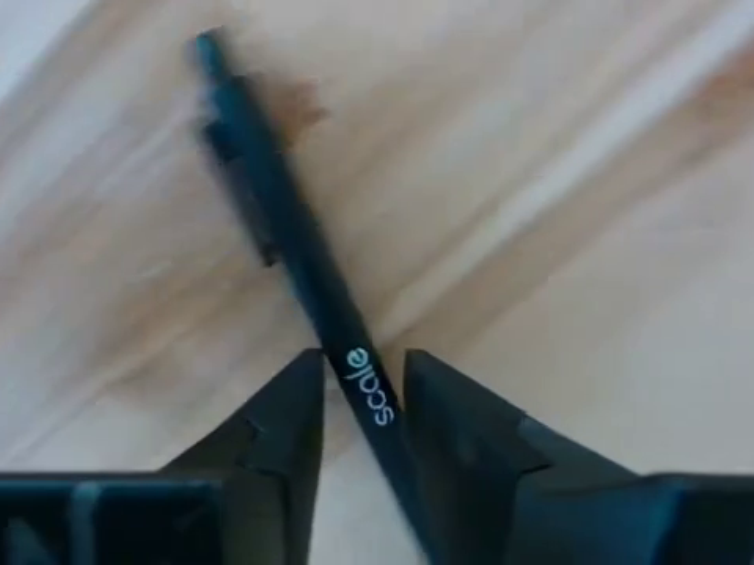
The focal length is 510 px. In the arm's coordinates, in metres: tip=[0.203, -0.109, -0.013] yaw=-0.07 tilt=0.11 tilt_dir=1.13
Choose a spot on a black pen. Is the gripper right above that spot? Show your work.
Black pen: at (292, 236)
Spot straight below the gripper: (372, 375)
Error right in the picture ≈ -0.016 m
Error up in the picture ≈ 0.031 m
Picture right, in the arm's axes = (cos(yaw), sin(yaw)) = (cos(-0.07), sin(-0.07)) = (0.998, -0.070)
Picture up, in the arm's axes = (-sin(yaw), cos(yaw)) = (0.070, 0.998)
Move = error right × picture right + error up × picture up = -0.016 × (0.998, -0.070) + 0.031 × (0.070, 0.998) = (-0.014, 0.032) m
New position = tip + move = (0.203, -0.109) + (-0.014, 0.032) = (0.189, -0.077) m
Distance to move = √((-0.014)² + 0.032²) = 0.035 m
Lined up (within 0.02 m)? 0.035 ≥ 0.02, so no
